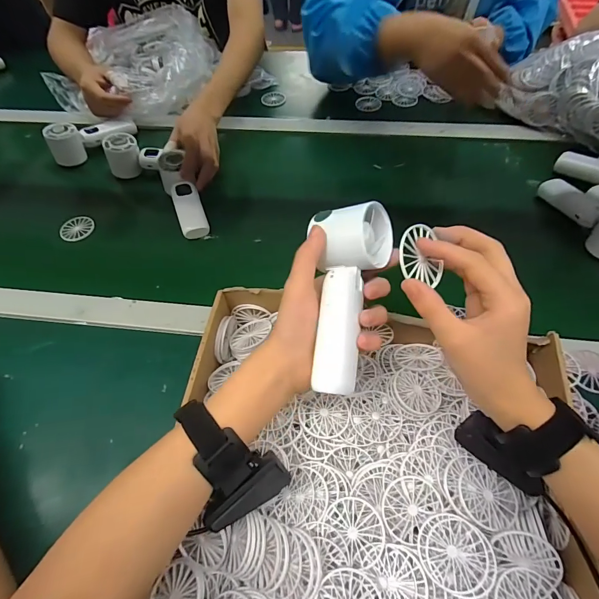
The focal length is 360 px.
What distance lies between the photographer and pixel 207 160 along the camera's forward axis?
58.5 cm

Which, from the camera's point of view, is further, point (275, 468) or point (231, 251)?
point (231, 251)

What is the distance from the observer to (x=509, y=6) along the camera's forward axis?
733mm

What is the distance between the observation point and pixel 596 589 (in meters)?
0.25

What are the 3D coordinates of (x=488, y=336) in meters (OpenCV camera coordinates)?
(0.130, 0.026, 0.248)

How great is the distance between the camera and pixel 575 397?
38.7 cm

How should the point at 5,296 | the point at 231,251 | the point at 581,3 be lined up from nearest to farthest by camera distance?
the point at 5,296
the point at 231,251
the point at 581,3

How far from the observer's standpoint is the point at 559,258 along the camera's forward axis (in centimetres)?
59.5

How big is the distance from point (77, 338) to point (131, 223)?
94.9cm

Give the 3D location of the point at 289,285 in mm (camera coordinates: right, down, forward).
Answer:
(-8, -11, 286)

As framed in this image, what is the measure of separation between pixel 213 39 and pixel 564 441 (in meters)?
1.03

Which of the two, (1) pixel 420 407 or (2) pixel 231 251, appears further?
(2) pixel 231 251

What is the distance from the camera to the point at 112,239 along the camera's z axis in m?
1.25

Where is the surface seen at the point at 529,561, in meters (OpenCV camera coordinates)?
(0.178, 0.202, 0.279)

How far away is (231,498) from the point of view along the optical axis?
0.28m

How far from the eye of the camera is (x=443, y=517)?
0.969 ft

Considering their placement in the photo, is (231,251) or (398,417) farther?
(231,251)

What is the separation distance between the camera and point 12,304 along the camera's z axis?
0.59m

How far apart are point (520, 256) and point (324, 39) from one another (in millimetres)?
517

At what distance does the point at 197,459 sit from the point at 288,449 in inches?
4.61

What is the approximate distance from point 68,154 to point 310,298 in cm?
63.4

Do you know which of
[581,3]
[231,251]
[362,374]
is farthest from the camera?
[581,3]

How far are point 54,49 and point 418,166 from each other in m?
0.88
